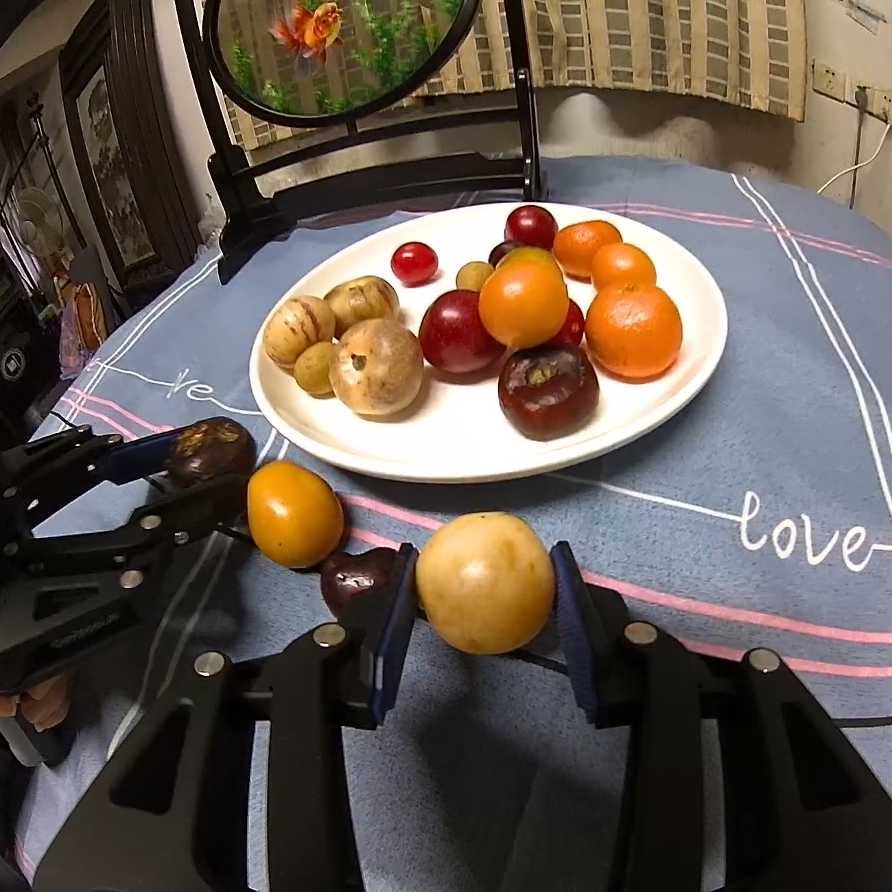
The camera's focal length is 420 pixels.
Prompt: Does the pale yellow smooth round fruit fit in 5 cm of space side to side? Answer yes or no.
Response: yes

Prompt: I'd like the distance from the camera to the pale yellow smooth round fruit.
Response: 9.5 cm

